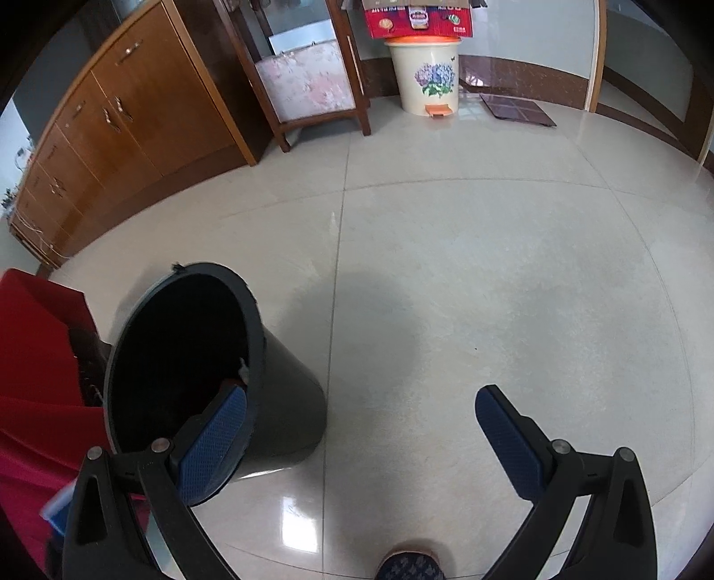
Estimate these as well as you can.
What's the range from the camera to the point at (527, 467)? ~0.062 m
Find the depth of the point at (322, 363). ~0.432 m
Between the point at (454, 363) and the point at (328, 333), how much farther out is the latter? ~0.065 m
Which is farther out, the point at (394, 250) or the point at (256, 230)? the point at (256, 230)
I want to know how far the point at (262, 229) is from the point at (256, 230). ~0.017 m
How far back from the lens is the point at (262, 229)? ~0.616 m
